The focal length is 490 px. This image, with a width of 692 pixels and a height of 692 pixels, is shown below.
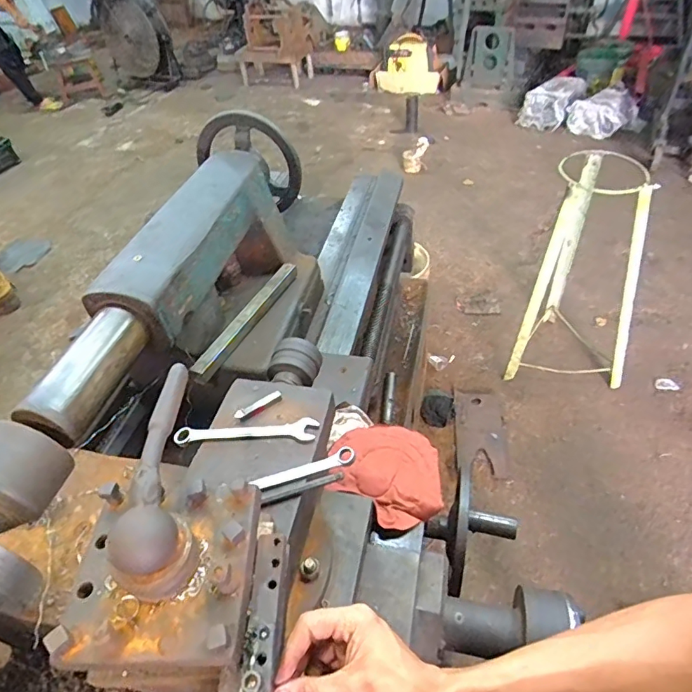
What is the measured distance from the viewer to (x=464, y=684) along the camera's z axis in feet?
1.188

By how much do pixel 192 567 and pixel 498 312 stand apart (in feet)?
6.458

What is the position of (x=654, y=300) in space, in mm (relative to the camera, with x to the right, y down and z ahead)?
(1421, -208, 2225)

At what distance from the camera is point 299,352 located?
0.660m

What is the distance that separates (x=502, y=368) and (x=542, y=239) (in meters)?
0.964

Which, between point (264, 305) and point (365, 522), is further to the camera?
point (264, 305)

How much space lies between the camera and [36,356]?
87.94 inches

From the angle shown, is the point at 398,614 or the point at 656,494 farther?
the point at 656,494

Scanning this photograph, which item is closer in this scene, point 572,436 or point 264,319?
point 264,319

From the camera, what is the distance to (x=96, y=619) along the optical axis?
1.211 feet

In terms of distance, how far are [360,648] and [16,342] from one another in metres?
2.337

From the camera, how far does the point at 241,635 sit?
365mm

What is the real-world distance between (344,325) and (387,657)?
2.224 ft

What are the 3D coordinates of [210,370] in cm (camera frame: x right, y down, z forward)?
(-21.6, 3.9, 78.0)

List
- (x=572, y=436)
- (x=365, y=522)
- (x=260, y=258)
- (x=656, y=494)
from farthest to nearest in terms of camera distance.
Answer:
1. (x=572, y=436)
2. (x=656, y=494)
3. (x=260, y=258)
4. (x=365, y=522)

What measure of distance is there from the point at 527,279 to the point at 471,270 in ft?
1.041

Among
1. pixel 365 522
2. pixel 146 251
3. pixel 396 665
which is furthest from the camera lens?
pixel 146 251

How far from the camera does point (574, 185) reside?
143.3cm

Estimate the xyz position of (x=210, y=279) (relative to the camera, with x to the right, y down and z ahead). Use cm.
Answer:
(-21.3, -10.4, 77.1)

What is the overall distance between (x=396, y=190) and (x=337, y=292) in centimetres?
41.2

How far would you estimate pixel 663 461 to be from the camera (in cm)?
164.1

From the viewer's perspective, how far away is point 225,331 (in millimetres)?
808

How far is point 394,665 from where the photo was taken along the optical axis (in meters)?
0.363
